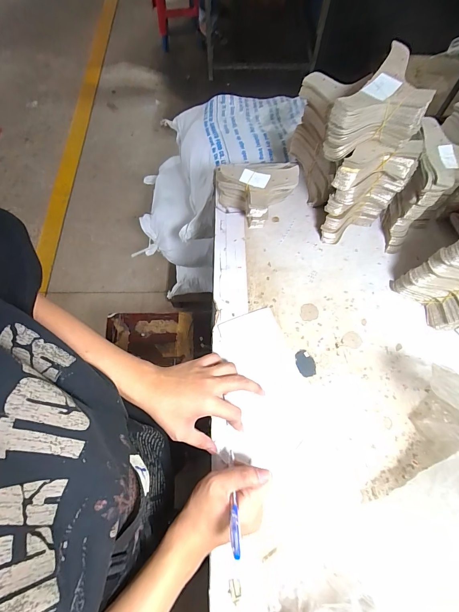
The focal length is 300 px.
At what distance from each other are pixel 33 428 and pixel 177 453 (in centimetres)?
39.0

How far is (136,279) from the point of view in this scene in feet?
5.008

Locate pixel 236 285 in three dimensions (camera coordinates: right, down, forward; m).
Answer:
(0.012, -0.036, 0.521)

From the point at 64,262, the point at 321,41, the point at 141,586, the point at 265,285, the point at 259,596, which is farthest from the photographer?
the point at 321,41

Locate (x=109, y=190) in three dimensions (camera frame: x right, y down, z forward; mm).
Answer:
(-667, -645, 1670)

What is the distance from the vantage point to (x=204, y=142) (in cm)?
83.8

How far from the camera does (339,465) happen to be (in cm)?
42.0

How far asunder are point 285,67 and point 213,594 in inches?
102.70

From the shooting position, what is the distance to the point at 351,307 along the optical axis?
0.508 metres

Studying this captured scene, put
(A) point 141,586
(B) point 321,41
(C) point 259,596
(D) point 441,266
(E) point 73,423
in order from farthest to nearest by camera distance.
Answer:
1. (B) point 321,41
2. (D) point 441,266
3. (C) point 259,596
4. (A) point 141,586
5. (E) point 73,423

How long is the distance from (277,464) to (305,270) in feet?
1.041

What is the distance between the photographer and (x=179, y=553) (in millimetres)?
316

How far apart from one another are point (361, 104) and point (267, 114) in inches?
22.81

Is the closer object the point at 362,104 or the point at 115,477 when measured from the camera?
the point at 115,477

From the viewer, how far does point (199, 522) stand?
32.2 centimetres

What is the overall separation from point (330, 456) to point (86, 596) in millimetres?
317

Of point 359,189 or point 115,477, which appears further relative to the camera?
point 359,189

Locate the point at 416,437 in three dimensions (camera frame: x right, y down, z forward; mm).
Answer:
(271, 190, 434)

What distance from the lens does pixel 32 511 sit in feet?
0.721

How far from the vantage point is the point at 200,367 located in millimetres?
425

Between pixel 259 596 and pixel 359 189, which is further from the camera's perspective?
pixel 359 189

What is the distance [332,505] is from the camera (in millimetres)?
399

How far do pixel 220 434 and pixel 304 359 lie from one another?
17.1 centimetres
